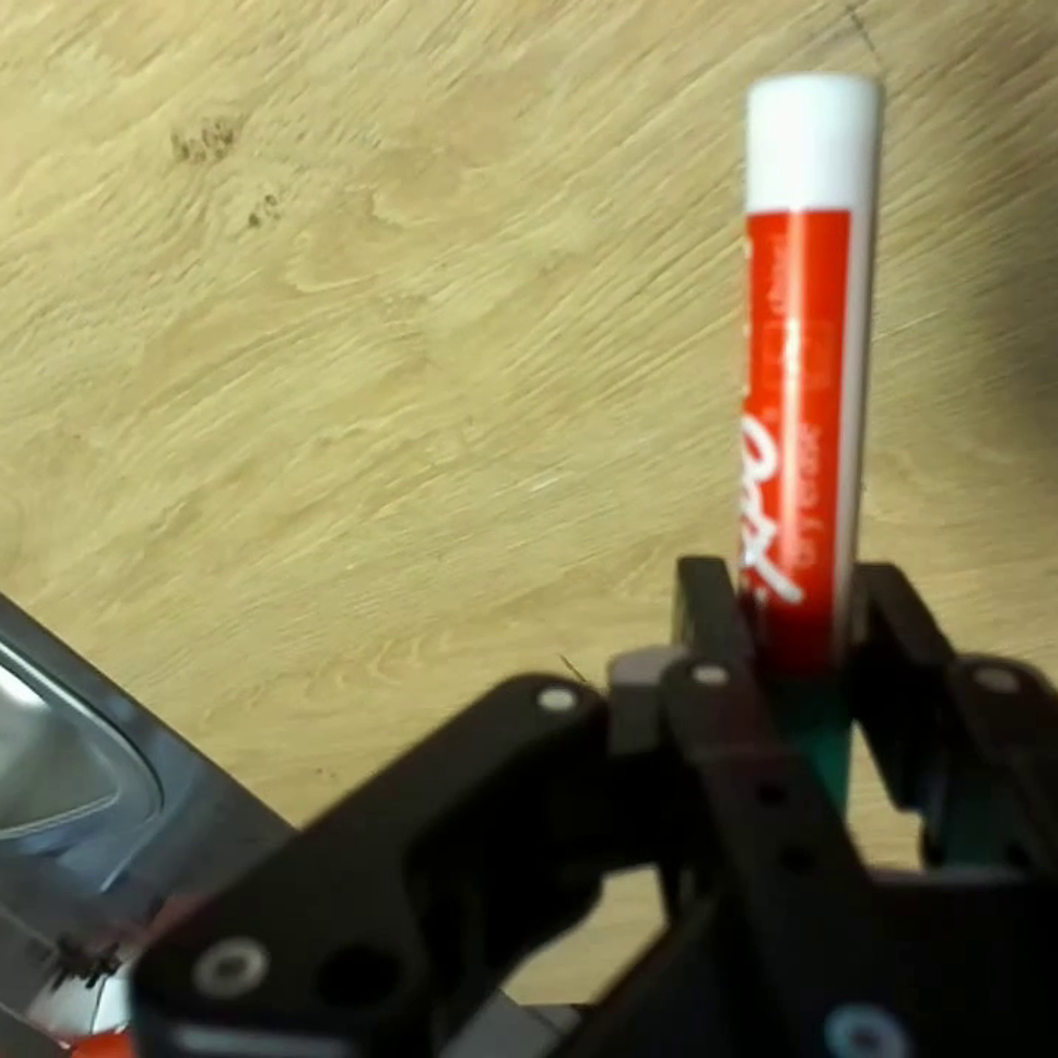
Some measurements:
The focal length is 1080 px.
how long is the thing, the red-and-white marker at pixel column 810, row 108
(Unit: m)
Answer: 0.080 meters
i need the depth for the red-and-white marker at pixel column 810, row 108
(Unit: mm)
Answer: 132 millimeters
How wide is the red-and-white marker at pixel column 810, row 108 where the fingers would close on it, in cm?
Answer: 1.5 centimeters
